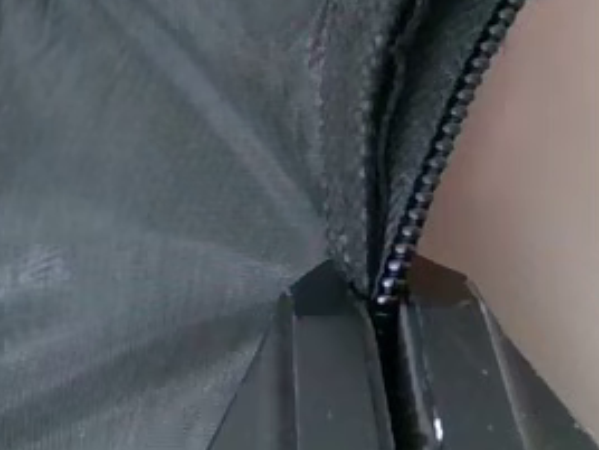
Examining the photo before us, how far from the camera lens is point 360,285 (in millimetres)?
80

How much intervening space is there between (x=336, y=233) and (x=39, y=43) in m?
0.090

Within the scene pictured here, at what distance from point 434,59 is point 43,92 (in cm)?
8.9

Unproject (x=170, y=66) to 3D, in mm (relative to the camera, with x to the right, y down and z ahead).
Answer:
(-19, -24, 133)

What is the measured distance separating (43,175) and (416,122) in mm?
81

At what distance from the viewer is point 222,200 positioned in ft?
0.391

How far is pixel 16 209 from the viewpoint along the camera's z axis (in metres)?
0.144

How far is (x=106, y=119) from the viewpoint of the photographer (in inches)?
5.47

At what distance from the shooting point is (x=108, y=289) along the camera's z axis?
0.419ft

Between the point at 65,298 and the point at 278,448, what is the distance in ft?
0.244

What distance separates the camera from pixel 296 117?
0.358ft

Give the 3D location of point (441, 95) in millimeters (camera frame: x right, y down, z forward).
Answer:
(13, -12, 81)

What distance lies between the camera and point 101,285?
129mm

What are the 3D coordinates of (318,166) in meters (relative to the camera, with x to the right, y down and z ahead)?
(0.002, -0.007, 0.098)

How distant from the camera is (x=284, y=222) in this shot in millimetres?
109

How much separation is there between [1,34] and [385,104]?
10.2 centimetres

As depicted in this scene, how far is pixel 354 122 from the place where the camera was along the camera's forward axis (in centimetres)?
8.4

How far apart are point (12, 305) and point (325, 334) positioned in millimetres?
79
